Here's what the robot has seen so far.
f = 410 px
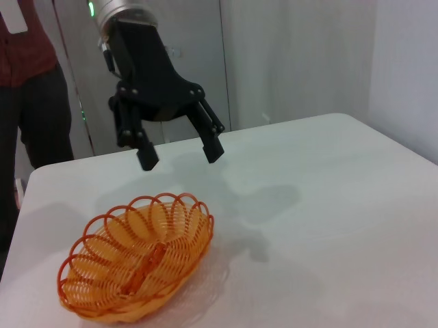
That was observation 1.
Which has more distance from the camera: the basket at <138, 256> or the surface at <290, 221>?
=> surface at <290, 221>
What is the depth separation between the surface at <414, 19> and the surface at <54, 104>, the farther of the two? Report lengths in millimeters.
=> 597
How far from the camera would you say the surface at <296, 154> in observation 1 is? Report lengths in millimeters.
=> 709
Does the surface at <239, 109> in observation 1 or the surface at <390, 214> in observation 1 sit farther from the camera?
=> surface at <239, 109> in observation 1
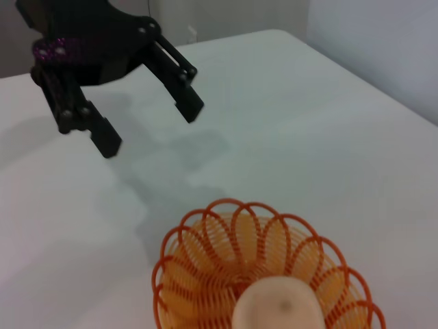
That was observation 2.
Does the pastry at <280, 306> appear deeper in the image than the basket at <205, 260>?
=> nope
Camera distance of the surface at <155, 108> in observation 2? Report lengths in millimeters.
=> 568
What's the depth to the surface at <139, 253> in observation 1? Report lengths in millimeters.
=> 458
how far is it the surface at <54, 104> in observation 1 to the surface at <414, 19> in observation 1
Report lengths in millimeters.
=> 1007
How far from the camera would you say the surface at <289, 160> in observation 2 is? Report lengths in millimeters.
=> 486
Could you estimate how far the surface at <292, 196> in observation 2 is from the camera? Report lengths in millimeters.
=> 436
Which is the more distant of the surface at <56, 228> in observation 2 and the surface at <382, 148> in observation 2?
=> surface at <382, 148> in observation 2
